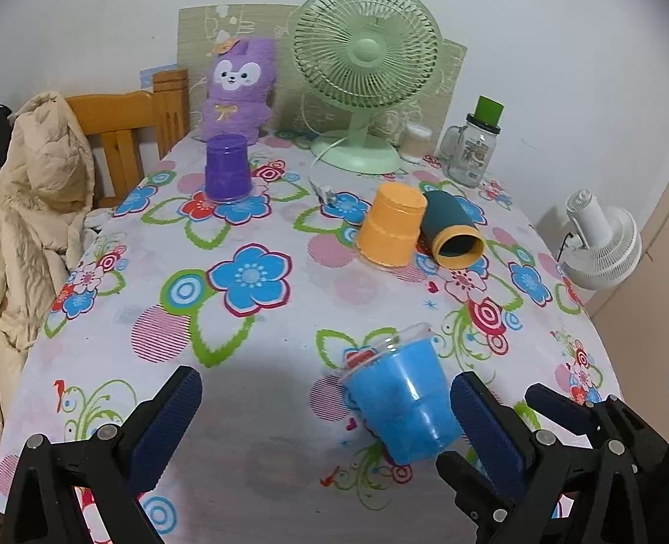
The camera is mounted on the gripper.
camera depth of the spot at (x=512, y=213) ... 21 in
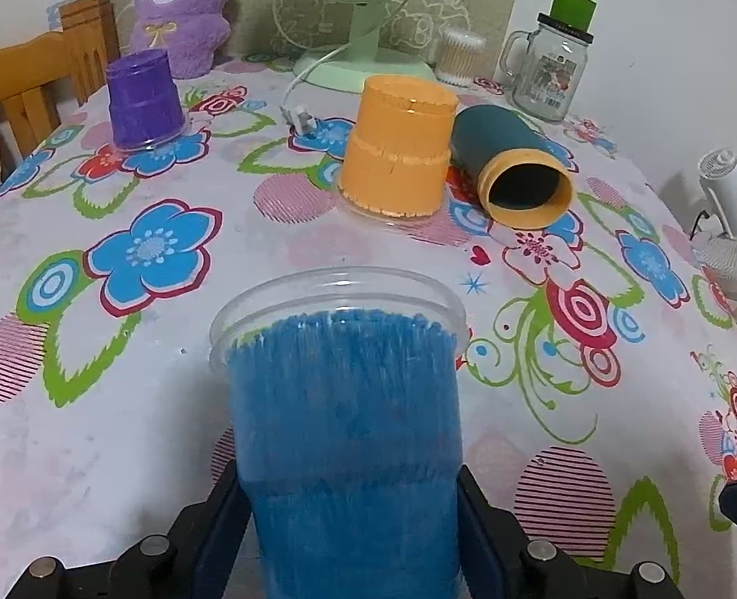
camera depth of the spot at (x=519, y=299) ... 9 in
